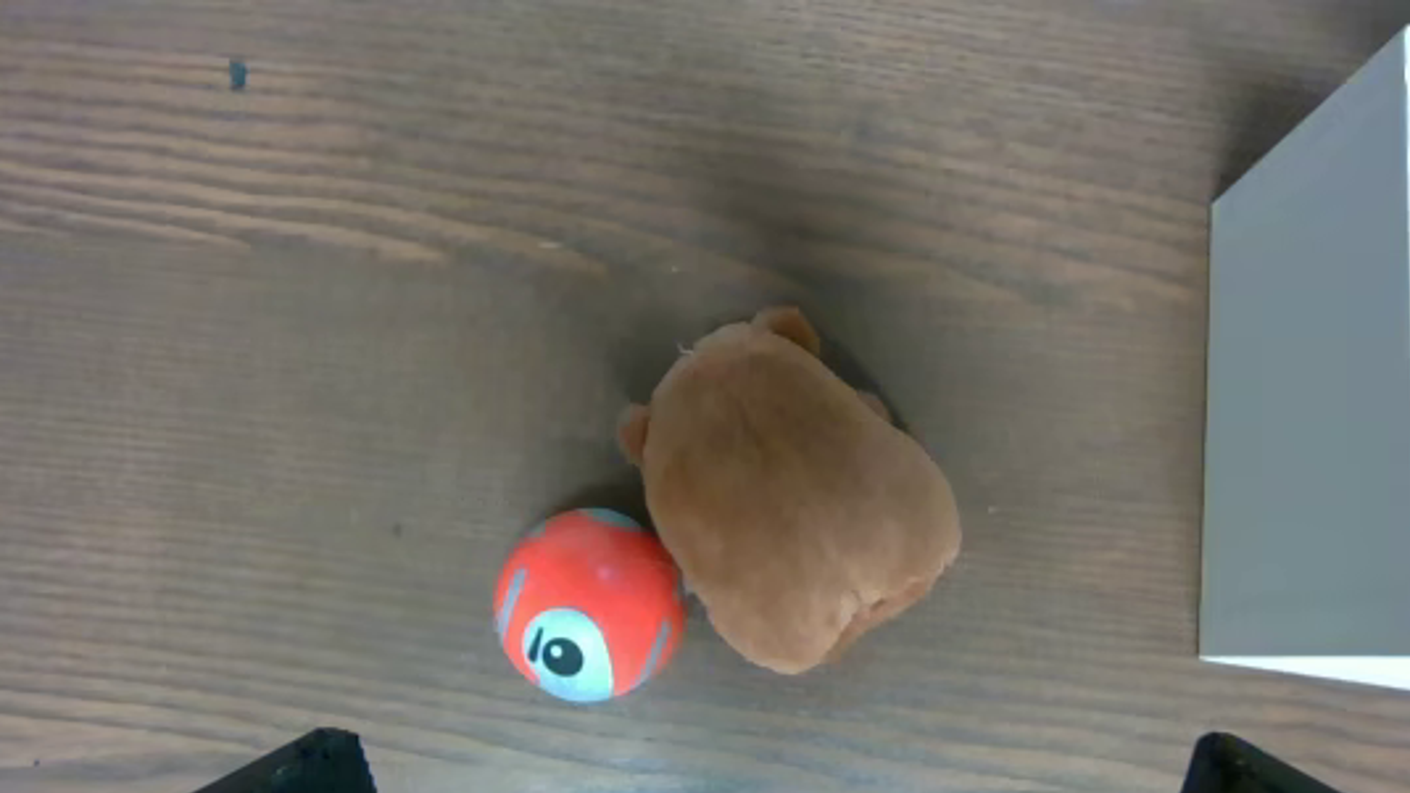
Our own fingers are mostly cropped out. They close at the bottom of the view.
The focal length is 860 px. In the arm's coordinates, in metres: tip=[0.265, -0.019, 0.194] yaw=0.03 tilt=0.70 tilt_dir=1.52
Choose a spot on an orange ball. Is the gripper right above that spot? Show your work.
Orange ball: pixel (589, 607)
Where the gripper would land: (714, 713)
Offset right in the image ≈ -0.038 m
Offset up in the image ≈ 0.031 m
Image right, in the arm's axes = (cos(yaw), sin(yaw)) = (cos(0.03), sin(0.03)) = (1.000, 0.030)
Image up, in the arm's axes = (-sin(yaw), cos(yaw)) = (-0.030, 1.000)
Move = offset right * image right + offset up * image up = -0.038 * (1.000, 0.030) + 0.031 * (-0.030, 1.000) = (-0.039, 0.030) m
Goal = tip + move = (0.265, -0.019) + (-0.039, 0.030) = (0.226, 0.011) m
Distance to move = sqrt((-0.039)^2 + 0.030^2) = 0.049 m
Lined up (within 0.02 m)? 0.049 >= 0.02, so no
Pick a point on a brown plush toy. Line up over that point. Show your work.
Brown plush toy: pixel (799, 501)
Where the gripper would land: (714, 713)
Offset right in the image ≈ 0.019 m
Offset up in the image ≈ 0.057 m
Image right, in the arm's axes = (cos(yaw), sin(yaw)) = (cos(0.03), sin(0.03)) = (1.000, 0.030)
Image up, in the arm's axes = (-sin(yaw), cos(yaw)) = (-0.030, 1.000)
Move = offset right * image right + offset up * image up = 0.019 * (1.000, 0.030) + 0.057 * (-0.030, 1.000) = (0.017, 0.058) m
Goal = tip + move = (0.265, -0.019) + (0.017, 0.058) = (0.282, 0.039) m
Distance to move = sqrt(0.017^2 + 0.058^2) = 0.060 m
Lined up before moving (within 0.02 m)? 0.060 >= 0.02, so no
